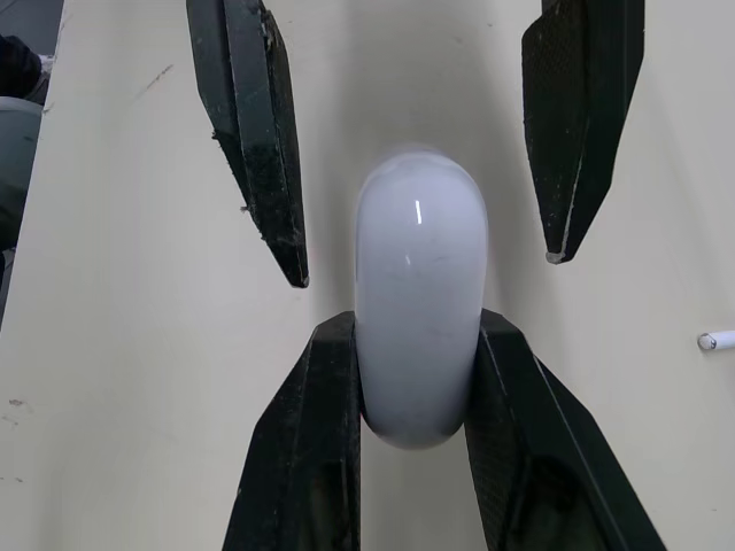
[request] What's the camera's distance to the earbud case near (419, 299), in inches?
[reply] ~2.7 inches
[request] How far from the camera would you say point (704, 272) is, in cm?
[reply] ~17.6 centimetres
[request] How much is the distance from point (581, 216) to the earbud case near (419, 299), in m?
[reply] ~0.041 metres
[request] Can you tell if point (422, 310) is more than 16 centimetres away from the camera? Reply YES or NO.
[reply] NO
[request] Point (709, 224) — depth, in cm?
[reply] ~18.2 centimetres
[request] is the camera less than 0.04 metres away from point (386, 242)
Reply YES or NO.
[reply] NO
